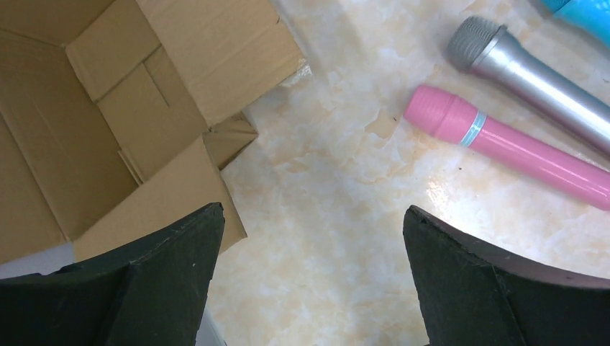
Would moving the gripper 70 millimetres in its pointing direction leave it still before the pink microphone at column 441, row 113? yes
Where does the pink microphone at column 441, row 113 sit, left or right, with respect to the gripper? Right, as far as I can tell.
